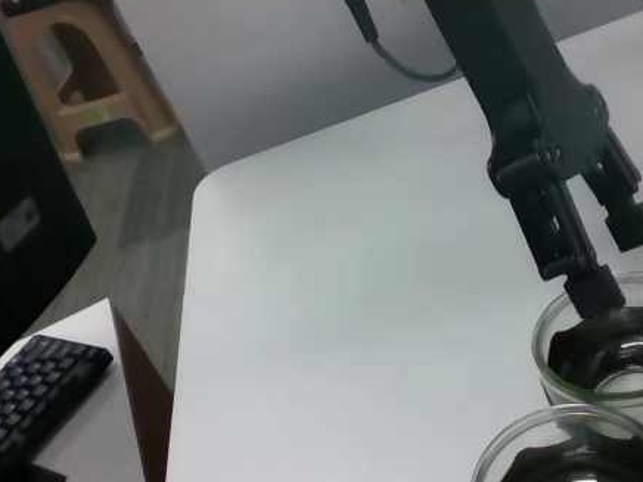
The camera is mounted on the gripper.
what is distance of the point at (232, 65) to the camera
The camera is 72.6 cm from the point at (232, 65).

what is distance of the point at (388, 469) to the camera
The camera is 42.2 cm from the point at (388, 469).

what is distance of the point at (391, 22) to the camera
The camera is 69.8 cm from the point at (391, 22).

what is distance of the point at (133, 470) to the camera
The camera is 77.1 cm from the point at (133, 470).

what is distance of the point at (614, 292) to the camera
The camera is 38.2 cm from the point at (614, 292).

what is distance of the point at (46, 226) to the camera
The camera is 84.2 cm from the point at (46, 226).

